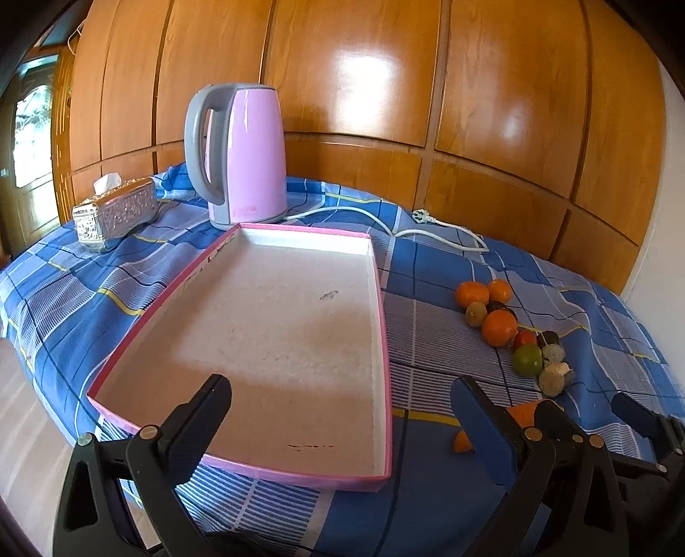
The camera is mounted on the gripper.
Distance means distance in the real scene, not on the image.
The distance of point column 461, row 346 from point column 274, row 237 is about 274 millimetres.
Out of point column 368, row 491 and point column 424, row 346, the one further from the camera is point column 424, row 346.
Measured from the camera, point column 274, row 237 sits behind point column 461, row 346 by 115 millimetres.
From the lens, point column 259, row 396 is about 165 millimetres away.
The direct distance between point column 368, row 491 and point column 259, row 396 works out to 95 millimetres.
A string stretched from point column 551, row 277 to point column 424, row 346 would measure 425 millimetres.
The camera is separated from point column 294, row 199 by 549 millimetres.
